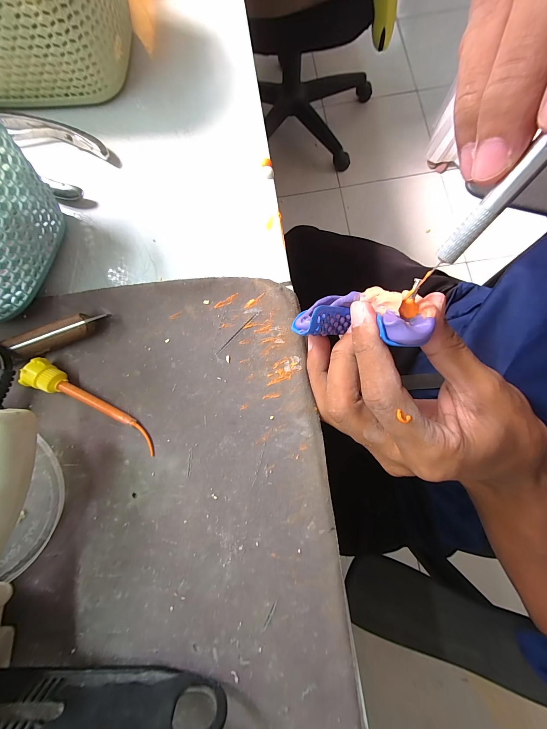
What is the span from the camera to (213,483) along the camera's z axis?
0.516ft

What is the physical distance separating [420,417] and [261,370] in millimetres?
91

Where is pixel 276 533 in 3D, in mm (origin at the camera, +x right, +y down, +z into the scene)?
(1, 96, 151)

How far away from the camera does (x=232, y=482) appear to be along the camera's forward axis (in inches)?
6.17

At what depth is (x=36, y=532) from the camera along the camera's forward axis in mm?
150

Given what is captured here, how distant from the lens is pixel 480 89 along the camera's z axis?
8.3cm

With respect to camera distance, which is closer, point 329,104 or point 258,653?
point 258,653

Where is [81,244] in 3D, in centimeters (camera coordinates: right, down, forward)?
(-13.7, -8.5, 19.0)

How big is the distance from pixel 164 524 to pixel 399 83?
1.629 m

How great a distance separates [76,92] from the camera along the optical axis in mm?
195

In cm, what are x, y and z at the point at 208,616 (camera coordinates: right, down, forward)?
(-3.5, 13.5, 14.4)

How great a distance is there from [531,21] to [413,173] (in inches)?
50.01

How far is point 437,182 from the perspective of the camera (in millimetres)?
1030

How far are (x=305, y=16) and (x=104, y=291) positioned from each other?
0.956 meters

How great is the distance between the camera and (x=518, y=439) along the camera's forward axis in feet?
0.444

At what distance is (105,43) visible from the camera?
0.595 feet

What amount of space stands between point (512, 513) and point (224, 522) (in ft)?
0.614

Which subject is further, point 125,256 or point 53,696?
point 125,256

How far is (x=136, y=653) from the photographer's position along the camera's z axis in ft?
0.464

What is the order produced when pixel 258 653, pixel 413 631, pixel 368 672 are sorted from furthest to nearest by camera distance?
pixel 368 672, pixel 413 631, pixel 258 653

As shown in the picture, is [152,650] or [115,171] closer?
[152,650]

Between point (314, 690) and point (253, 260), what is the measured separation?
0.248 metres

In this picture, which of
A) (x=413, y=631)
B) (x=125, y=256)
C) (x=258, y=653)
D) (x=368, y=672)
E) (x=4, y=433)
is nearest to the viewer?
(x=4, y=433)
